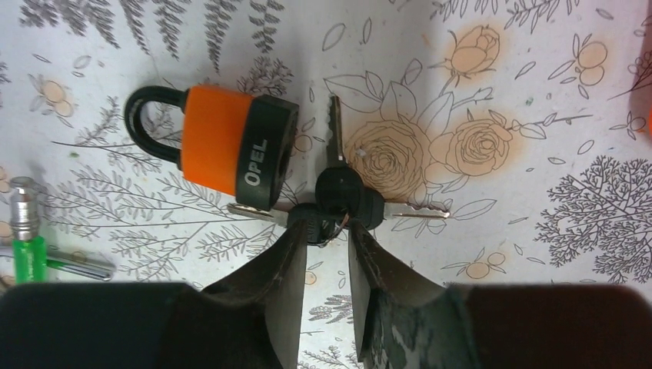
Prompt: In the picture, if the key at (338, 186) slid a little to the left, would the sideways gap between the key at (338, 186) and the orange padlock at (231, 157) widen?
Response: No.

Prompt: Excluding the object nearer the right edge of the view, which one remains, the key at (338, 186) or the orange padlock?
Response: The orange padlock.

